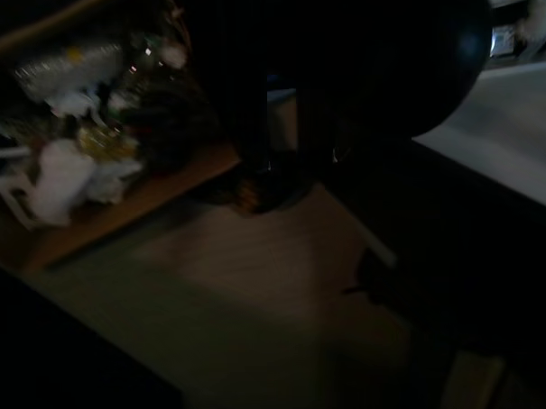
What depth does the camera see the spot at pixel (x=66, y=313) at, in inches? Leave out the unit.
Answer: 31.0
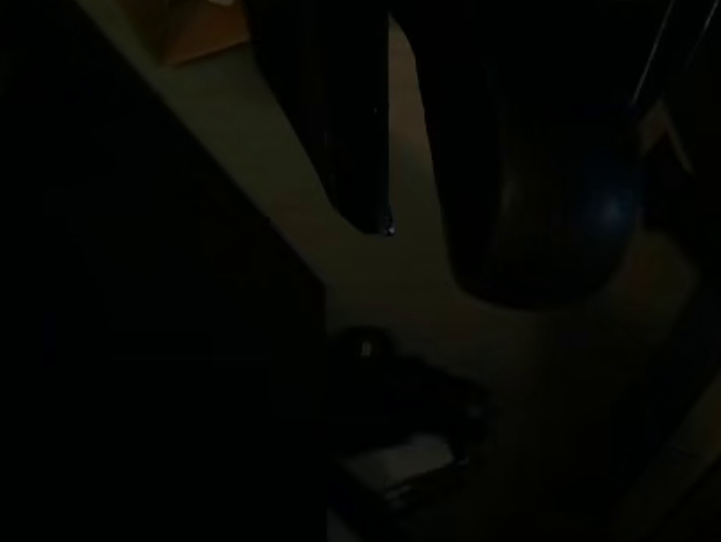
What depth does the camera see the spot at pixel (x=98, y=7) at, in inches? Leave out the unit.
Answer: 37.3
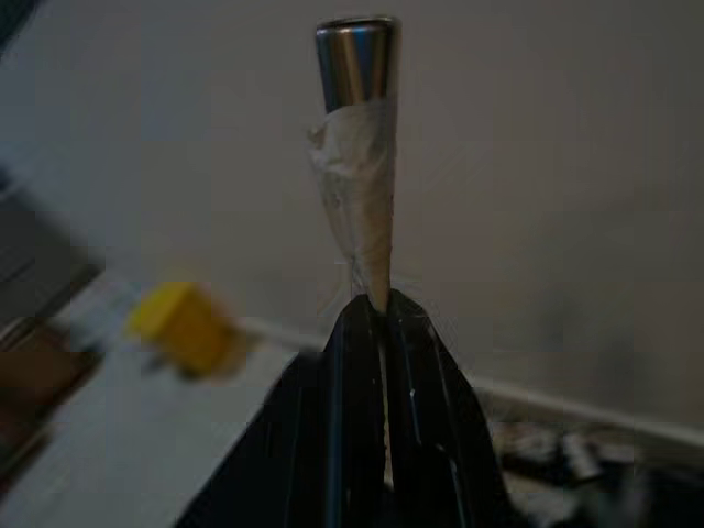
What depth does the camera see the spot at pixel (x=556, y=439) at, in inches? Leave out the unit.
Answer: 29.8
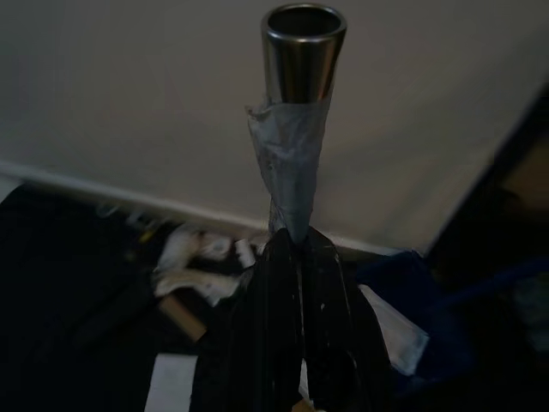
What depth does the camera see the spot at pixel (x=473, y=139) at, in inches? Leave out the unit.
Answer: 16.6
